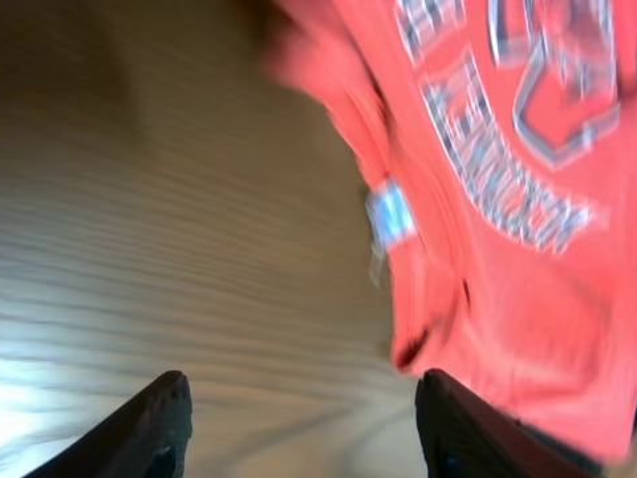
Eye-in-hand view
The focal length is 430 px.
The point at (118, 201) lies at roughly 15cm from the camera.
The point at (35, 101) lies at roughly 13cm from the camera.
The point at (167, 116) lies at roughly 15cm from the camera.
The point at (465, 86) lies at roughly 23cm from the camera.
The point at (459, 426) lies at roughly 7cm from the camera.
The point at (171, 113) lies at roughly 15cm from the camera.
